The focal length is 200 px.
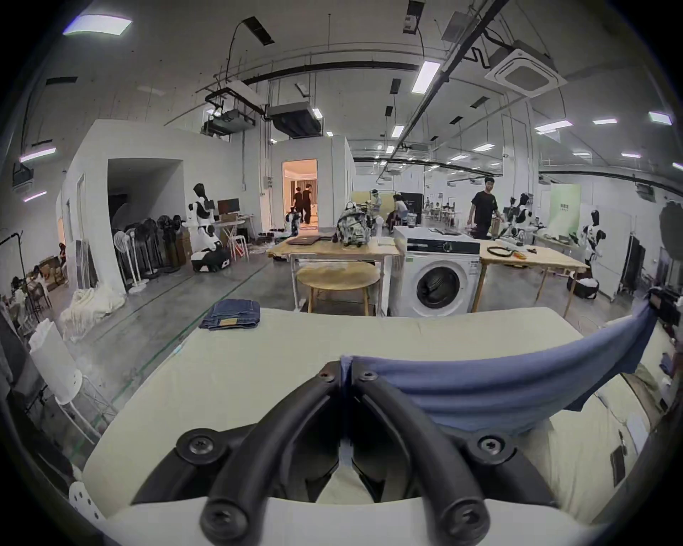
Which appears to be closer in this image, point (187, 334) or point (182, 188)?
point (187, 334)

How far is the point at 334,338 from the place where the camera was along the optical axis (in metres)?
0.777

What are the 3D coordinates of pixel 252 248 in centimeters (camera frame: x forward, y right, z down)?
(468.2, -219.9, -62.8)

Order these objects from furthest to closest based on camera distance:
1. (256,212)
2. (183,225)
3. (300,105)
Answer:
(256,212) → (300,105) → (183,225)

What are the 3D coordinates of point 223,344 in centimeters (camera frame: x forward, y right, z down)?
(67.7, -46.3, 28.0)

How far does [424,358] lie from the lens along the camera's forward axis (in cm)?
65.8

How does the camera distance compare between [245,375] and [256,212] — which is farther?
[256,212]

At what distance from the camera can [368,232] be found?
1.548 meters

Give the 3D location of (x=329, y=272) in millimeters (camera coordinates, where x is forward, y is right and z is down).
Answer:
(1865, -109, -14)

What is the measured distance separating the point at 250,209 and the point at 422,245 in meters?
5.487

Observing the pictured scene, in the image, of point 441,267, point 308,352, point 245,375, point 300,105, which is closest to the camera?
point 245,375

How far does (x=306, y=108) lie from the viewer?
12.098 ft

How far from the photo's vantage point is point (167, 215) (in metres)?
3.590

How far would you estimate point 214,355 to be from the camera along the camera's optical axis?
61.7 cm

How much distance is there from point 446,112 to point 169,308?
409.54 inches

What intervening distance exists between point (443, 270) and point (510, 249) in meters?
0.799

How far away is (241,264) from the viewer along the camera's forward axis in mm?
3559

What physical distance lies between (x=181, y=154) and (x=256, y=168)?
2.292 metres

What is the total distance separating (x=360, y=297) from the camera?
7.411ft

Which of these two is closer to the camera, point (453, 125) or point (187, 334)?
point (187, 334)

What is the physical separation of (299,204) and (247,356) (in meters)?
6.213

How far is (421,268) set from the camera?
4.421ft

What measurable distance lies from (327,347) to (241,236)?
3871 millimetres
